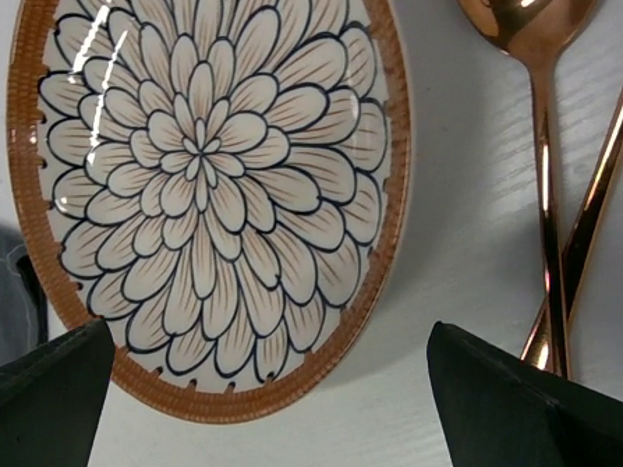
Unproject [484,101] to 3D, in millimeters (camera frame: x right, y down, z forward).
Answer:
(50, -39, 167)

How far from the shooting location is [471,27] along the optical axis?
0.166 metres

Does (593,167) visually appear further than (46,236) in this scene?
No

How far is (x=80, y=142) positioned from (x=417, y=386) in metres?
0.184

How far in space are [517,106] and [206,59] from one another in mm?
115

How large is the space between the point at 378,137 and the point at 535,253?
0.186 feet

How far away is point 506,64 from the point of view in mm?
162

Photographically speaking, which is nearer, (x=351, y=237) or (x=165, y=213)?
(x=351, y=237)

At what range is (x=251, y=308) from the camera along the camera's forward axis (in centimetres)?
21.5

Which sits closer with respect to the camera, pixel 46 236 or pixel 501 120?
pixel 501 120

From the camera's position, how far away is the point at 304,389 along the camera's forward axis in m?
0.169

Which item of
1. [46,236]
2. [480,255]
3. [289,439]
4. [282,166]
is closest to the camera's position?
[480,255]

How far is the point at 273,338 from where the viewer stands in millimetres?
201

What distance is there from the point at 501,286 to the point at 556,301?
0.016m

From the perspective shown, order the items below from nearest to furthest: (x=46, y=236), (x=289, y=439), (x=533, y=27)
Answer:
(x=533, y=27) < (x=289, y=439) < (x=46, y=236)

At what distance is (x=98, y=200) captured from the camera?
25.3 centimetres

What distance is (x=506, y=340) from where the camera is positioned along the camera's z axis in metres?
0.172

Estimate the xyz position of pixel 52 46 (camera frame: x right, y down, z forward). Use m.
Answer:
(-0.115, -0.083, 0.236)

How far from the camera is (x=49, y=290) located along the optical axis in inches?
9.66

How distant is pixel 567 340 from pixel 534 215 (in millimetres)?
37

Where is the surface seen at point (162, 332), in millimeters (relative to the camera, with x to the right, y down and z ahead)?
(-65, 43, 234)

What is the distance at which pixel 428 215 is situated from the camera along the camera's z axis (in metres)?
0.180

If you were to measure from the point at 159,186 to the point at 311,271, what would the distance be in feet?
0.279
